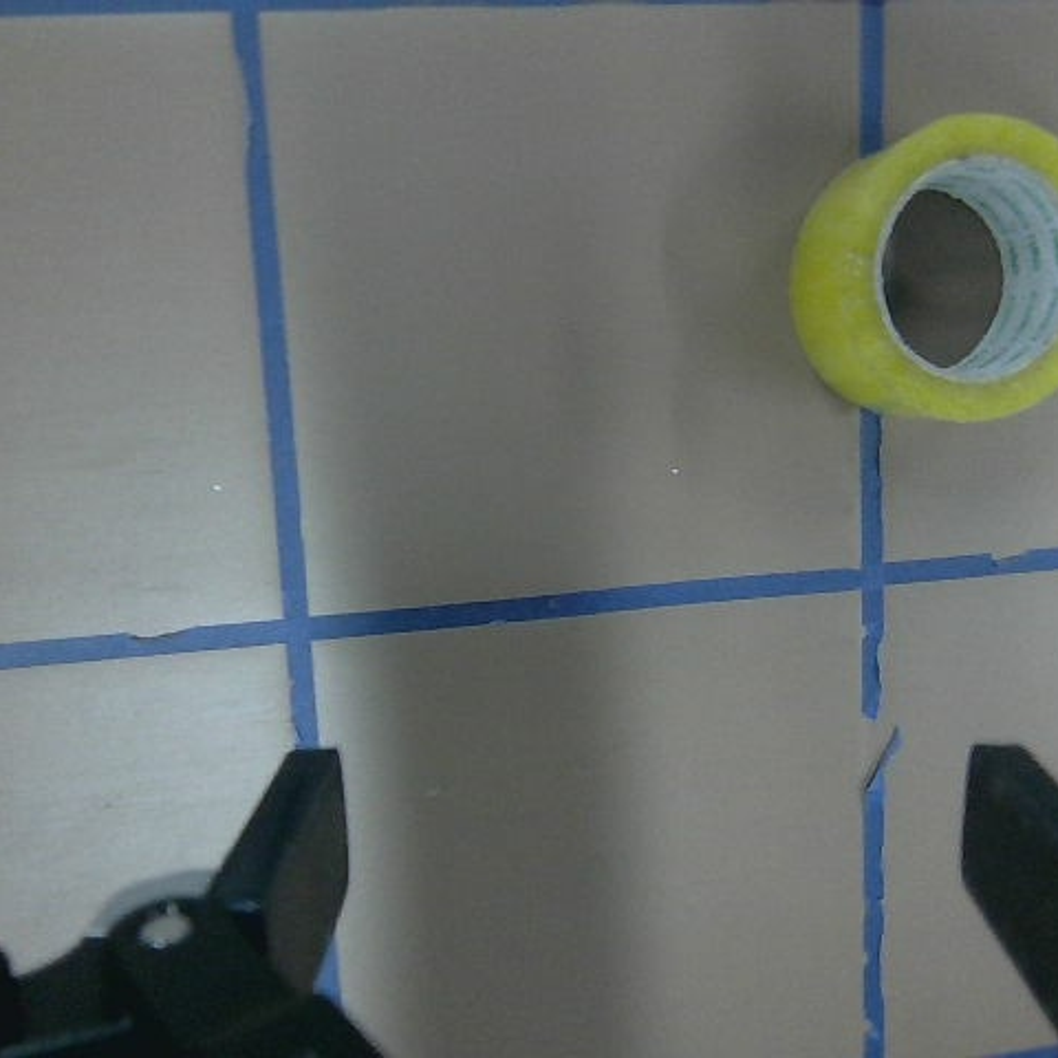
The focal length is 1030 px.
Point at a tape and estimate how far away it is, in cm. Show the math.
Location: (1028, 186)
Opposite edges: (953, 117), (953, 419)
Size in pixels = 419 - 117 = 302 px
True size ≈ 10.7 cm
Distance = focal length · true size / size in pixels = 1030 · 10.7 / 302 = 36.5 cm
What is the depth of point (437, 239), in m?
0.397
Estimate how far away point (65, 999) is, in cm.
9.6
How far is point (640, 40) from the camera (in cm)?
39.5
